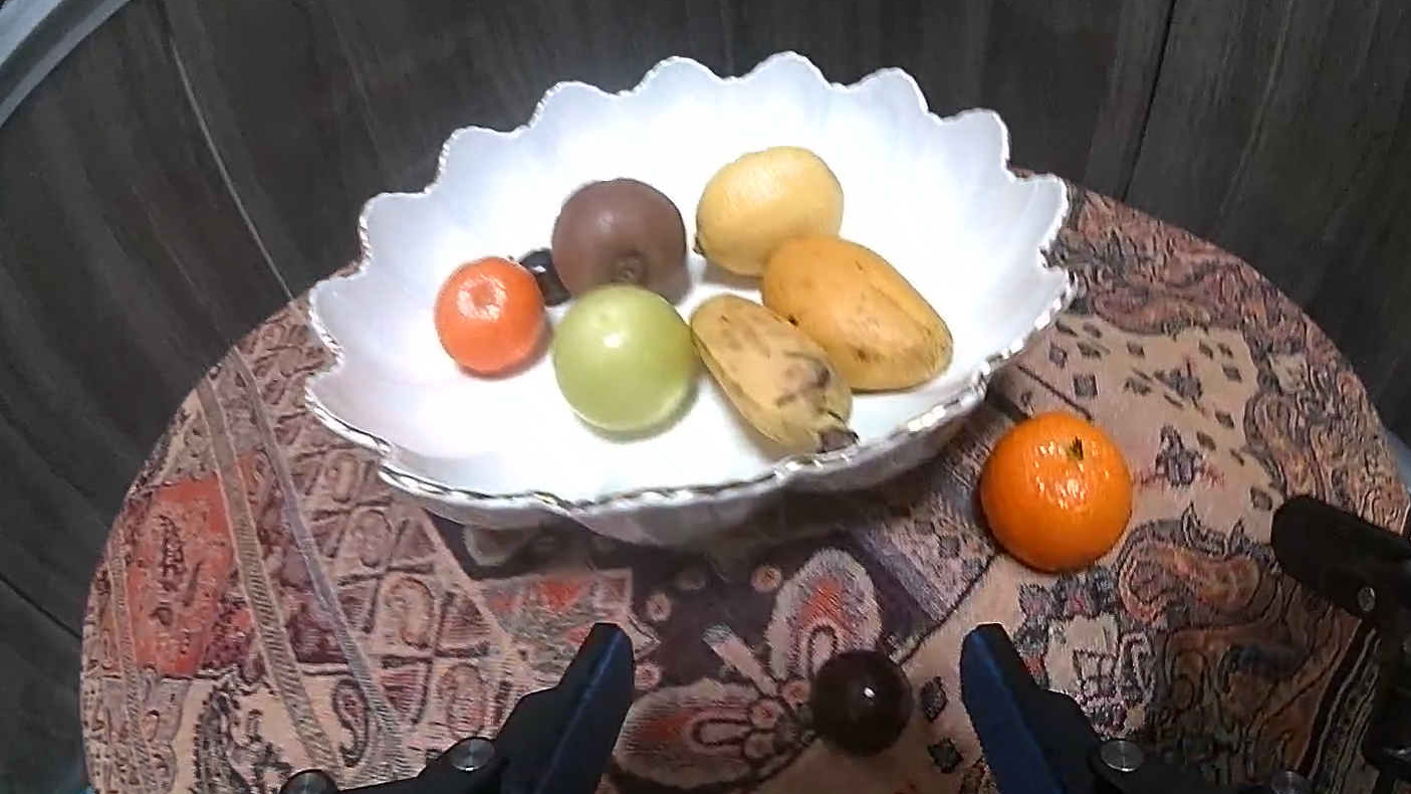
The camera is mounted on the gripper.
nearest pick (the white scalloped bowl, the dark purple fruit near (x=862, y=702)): The dark purple fruit.
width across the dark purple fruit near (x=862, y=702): 1.0 inches.
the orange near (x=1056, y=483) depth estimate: 6.3 inches.
